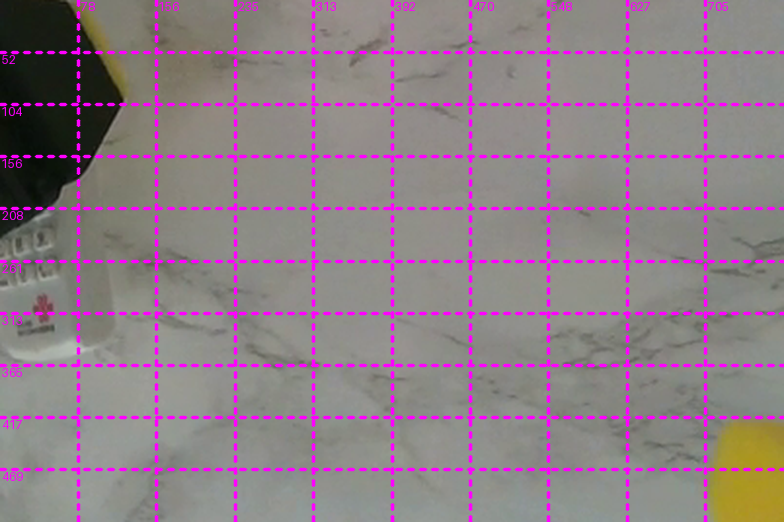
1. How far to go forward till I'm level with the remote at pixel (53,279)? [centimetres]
14.1 centimetres.
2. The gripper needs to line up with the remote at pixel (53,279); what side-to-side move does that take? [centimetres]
Left by 9.2 centimetres.
